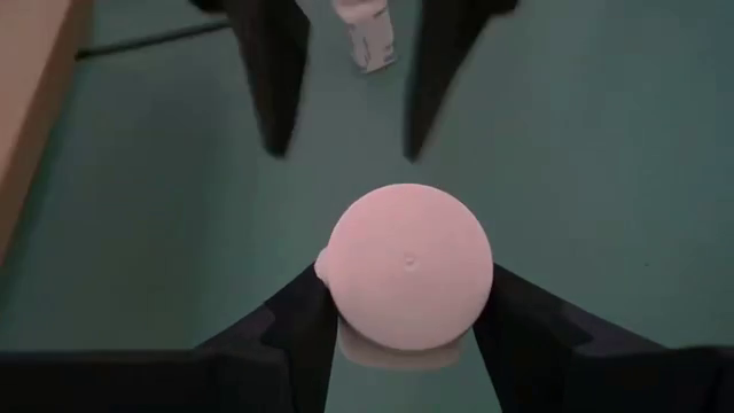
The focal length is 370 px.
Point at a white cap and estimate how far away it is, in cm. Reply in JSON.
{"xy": [404, 263], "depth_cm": 8.8}
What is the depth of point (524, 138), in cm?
28.5
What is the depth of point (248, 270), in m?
0.291
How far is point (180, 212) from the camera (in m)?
0.326
